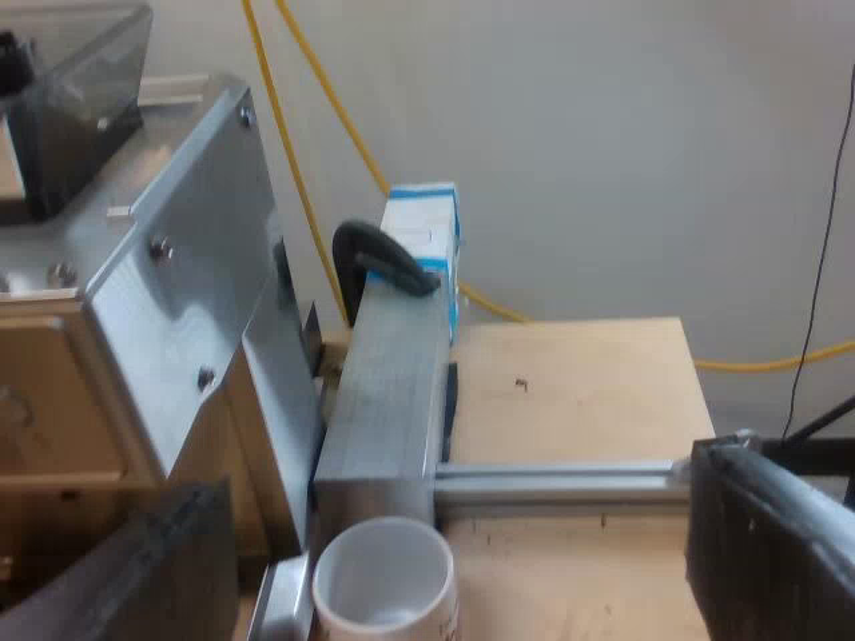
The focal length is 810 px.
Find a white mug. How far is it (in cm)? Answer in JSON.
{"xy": [385, 577], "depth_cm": 50.7}
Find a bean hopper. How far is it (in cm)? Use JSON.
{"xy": [68, 94], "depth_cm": 35.3}
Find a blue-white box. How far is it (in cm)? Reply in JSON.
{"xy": [426, 227], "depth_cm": 84.7}
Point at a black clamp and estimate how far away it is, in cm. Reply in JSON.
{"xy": [381, 254], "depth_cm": 75.7}
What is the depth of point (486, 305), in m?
1.289
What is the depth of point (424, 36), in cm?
105.5
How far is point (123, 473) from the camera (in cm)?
33.9
